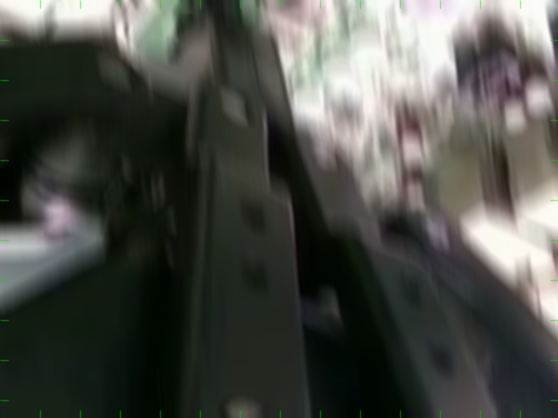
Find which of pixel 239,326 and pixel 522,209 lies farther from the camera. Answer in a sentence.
The farther one is pixel 522,209.
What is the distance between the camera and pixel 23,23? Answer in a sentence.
Its depth is about 199 millimetres.
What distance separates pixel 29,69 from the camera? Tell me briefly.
102 millimetres, roughly.
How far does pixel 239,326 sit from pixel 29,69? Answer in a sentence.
The distance is about 48 millimetres.
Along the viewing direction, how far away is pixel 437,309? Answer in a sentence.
I'd say 99 millimetres.
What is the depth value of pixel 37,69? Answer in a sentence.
It's about 103 millimetres away.
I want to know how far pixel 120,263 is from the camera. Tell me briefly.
About 88 millimetres from the camera.
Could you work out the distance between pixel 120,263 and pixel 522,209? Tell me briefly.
About 149 millimetres, straight-line.
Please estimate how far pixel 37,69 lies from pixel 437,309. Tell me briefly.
Just about 59 millimetres.
